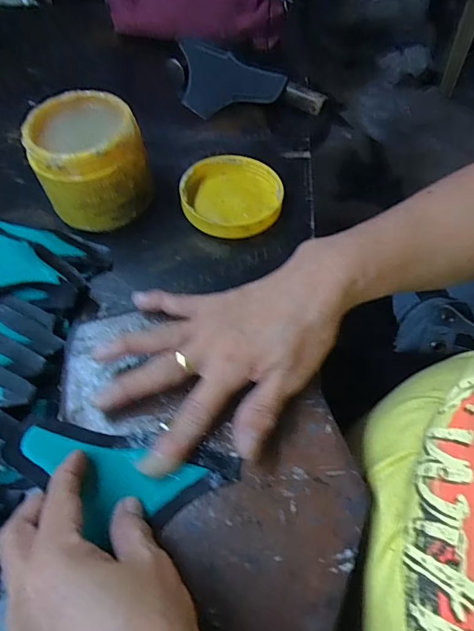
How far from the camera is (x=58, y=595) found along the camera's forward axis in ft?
0.584

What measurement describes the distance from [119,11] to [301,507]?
655 mm

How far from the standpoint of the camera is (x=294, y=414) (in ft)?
0.958

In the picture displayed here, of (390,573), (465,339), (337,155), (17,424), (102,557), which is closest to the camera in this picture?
(102,557)

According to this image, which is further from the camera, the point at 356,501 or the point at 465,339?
the point at 465,339

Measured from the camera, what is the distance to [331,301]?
275mm

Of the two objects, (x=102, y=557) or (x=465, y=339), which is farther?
(x=465, y=339)

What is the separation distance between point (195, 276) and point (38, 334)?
0.439 feet

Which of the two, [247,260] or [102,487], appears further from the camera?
[247,260]

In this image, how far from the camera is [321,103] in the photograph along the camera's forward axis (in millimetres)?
473

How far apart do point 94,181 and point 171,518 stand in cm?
26.2

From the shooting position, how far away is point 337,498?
263 millimetres

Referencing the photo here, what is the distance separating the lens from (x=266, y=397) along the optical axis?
0.887 ft

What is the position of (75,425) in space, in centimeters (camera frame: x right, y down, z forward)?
(-10.8, 7.3, 29.3)

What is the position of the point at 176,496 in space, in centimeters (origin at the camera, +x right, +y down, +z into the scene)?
(-3.7, 11.0, 26.6)

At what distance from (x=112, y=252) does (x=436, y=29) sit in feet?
5.377

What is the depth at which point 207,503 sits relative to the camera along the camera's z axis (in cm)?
26.6

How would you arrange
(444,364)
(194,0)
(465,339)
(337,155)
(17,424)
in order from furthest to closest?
(337,155), (194,0), (465,339), (444,364), (17,424)

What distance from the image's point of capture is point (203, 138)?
1.584ft

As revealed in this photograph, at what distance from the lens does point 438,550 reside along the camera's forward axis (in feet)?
0.708

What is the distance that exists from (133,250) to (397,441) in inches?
10.65

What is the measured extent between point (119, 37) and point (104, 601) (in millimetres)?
671

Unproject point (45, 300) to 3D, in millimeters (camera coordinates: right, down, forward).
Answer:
(-154, -12, 351)
